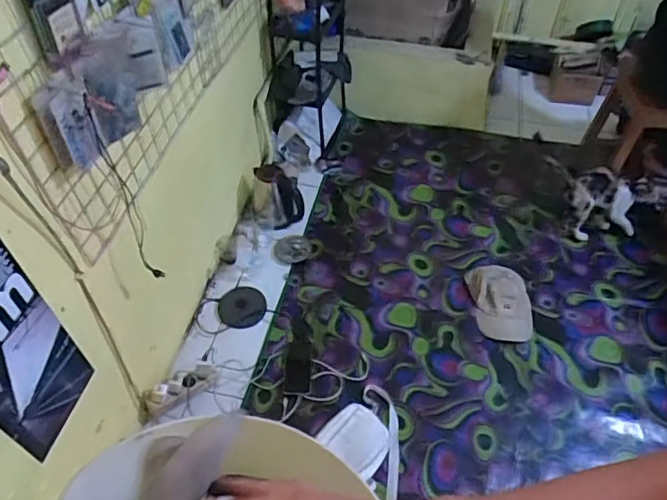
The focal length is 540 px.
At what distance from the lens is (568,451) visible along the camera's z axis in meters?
1.41

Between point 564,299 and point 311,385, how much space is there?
87.4 cm

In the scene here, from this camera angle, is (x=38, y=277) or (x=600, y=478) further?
(x=38, y=277)

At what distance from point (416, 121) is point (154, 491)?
208.0 cm

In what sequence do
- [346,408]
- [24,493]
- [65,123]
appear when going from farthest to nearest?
1. [346,408]
2. [24,493]
3. [65,123]

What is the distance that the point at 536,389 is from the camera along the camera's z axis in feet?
4.97

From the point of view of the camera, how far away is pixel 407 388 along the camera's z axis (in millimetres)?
1506

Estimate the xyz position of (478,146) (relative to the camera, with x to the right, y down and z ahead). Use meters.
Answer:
(0.604, -0.429, 2.251)

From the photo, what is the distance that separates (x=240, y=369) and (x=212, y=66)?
0.80m

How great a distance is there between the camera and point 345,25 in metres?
1.87

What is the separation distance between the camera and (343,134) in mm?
2127

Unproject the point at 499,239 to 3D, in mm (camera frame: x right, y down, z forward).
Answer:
(582, -38, 1899)

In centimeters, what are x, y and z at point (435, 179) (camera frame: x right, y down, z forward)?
(38.6, -26.8, 205.3)

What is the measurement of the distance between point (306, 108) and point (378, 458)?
45.73 inches

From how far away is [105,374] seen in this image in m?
1.19

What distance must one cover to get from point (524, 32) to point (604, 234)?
1.11 m

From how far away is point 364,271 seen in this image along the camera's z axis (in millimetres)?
1760

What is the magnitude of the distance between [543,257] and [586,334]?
312mm

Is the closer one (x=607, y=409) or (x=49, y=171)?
(x=49, y=171)

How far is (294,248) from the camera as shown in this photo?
5.789 feet

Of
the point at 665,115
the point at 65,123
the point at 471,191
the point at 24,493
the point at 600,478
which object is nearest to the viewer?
the point at 600,478

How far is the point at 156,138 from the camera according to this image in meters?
1.22
